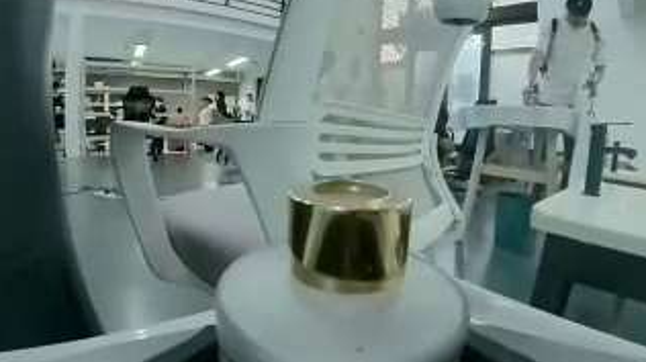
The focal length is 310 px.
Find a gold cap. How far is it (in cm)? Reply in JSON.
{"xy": [350, 232], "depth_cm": 7.8}
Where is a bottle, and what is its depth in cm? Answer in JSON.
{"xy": [342, 336], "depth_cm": 7.2}
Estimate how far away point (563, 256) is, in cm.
44.4
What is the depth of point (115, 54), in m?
4.530
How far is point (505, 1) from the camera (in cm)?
419.7
